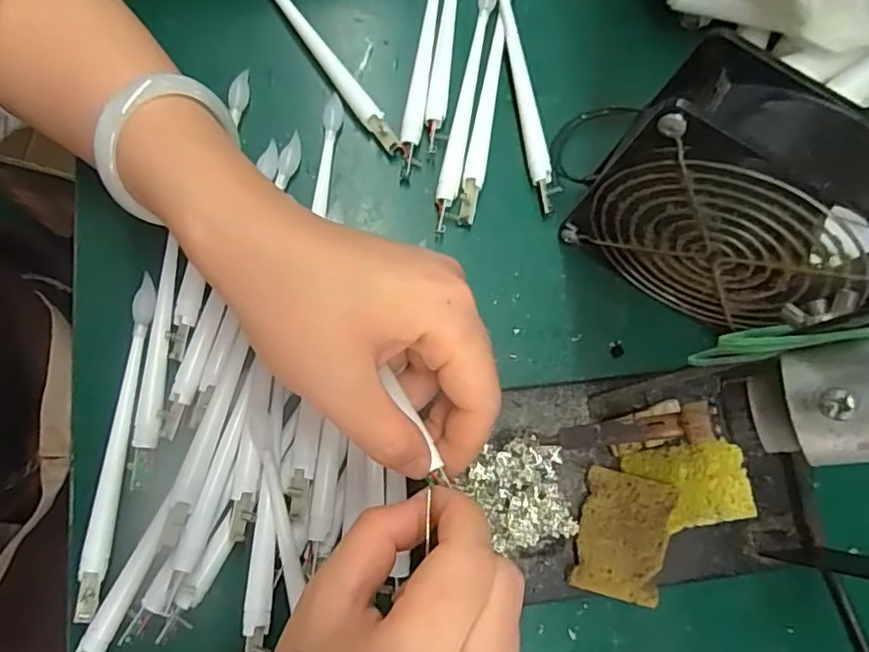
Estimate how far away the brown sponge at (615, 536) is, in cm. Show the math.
Edge pixels: (633, 475), (610, 598)
Actual size ≈ 5.8 cm
Size in the image = √((633 − 610)² + (598 − 475)²) = 125 px
Focal length ≈ 590 px
Distance = focal length × actual size ÷ size in the image = 590 × 5.8 ÷ 125 = 27.4 cm
